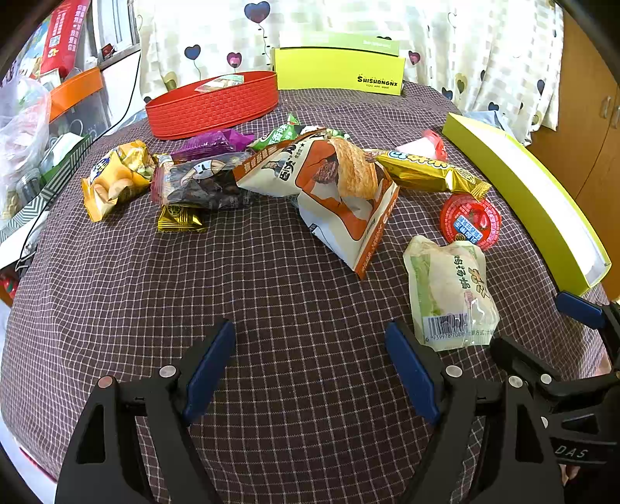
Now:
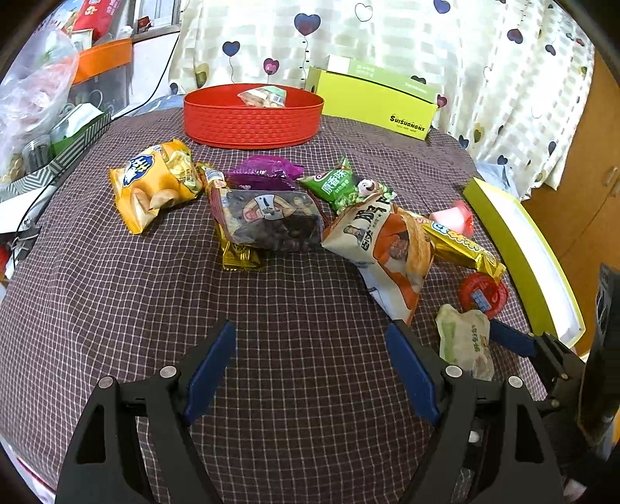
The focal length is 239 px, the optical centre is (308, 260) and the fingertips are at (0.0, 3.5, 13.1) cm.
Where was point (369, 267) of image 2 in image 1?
[298, 200]
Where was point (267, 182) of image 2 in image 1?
[210, 152]
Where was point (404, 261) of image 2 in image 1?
[335, 183]
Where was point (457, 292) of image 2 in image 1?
[438, 226]
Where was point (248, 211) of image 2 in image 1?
[186, 179]
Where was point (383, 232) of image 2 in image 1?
[309, 161]
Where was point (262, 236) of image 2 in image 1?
[194, 195]
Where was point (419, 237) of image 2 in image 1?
[354, 157]
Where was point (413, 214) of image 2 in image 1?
[369, 149]
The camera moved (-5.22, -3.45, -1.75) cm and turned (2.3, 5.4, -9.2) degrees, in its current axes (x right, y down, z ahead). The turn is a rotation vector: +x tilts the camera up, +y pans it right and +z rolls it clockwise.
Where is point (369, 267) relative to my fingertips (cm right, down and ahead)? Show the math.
Match in image 1: (298, 200)
Lens distortion: small
With the camera's turn undone = (298, 200) rotated by (-2.3, -5.4, 9.2) degrees = (285, 207)
Shift in x = 285 - 369 = -84 px
Pixels from centre = 285 - 308 = -23 px
Depth = (focal length * move right - pixels from centre * move ahead) / shift = (239 * (-5.22) - (-23) * (-1.75)) / (-84) = (-1247.58 - 40.25) / (-84) = -1287.83 / (-84) = 15.3 cm
Right of the camera: about 4.1 cm
Down from the camera: about 0.5 cm
From the fingertips = (right, down, depth) - fingertips = (4.1, 0.5, 15.3) - (0.0, 3.5, 13.1) = (4.1, -3.0, 2.2) cm
Is that point where the fingertips would close? no
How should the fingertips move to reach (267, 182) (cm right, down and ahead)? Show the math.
Match in image 1: (210, 152)
Lens distortion: too large to triangulate
Depth by eye: about 19.2 cm
Right of the camera: about -3.5 cm
Down from the camera: about -6.6 cm
From the fingertips = (right, down, depth) - fingertips = (-3.5, -6.6, 19.2) - (0.0, 3.5, 13.1) = (-3.5, -10.1, 6.1) cm
Is that point where the fingertips would close? no
